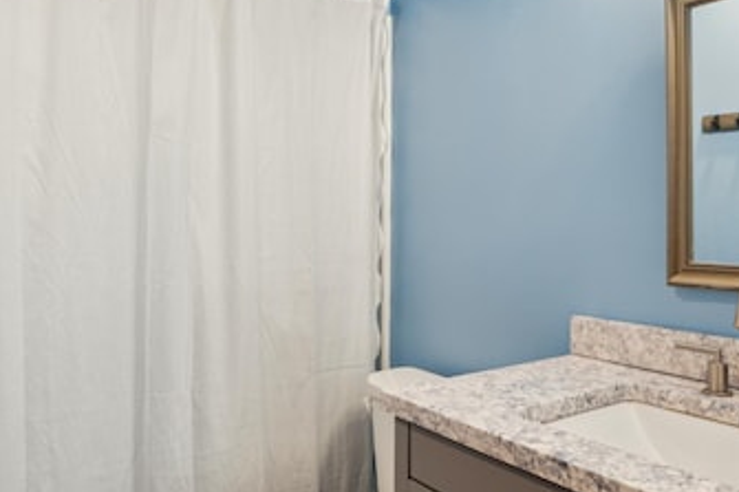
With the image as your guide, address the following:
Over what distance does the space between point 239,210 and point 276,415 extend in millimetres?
611

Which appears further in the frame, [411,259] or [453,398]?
[411,259]

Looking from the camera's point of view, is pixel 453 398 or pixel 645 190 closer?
pixel 453 398

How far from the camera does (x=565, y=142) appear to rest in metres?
1.43

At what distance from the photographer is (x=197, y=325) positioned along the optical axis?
5.43 ft

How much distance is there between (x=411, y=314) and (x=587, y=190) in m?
0.75

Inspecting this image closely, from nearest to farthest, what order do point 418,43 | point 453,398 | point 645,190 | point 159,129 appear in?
point 453,398
point 645,190
point 159,129
point 418,43

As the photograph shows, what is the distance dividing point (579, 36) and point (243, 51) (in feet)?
2.94

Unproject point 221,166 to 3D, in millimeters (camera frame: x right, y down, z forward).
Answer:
(-410, -223, 1674)

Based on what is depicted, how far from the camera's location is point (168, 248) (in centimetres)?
159

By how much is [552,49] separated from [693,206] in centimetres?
52

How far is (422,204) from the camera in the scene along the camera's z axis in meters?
1.88

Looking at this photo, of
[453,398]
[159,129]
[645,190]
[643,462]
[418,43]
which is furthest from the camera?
[418,43]

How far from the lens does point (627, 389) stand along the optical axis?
1.15 meters

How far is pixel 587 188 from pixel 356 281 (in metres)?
0.80

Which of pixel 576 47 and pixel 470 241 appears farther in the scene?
pixel 470 241

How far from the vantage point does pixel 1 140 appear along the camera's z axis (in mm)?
1373

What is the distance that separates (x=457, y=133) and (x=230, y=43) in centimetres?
69

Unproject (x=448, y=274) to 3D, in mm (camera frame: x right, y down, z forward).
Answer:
(238, 83, 1777)

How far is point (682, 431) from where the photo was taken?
1052 mm

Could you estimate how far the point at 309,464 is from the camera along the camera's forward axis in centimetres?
183

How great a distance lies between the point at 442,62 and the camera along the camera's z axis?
1.78 m

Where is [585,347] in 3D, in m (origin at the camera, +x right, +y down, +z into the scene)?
(0.50, 0.23, 1.38)
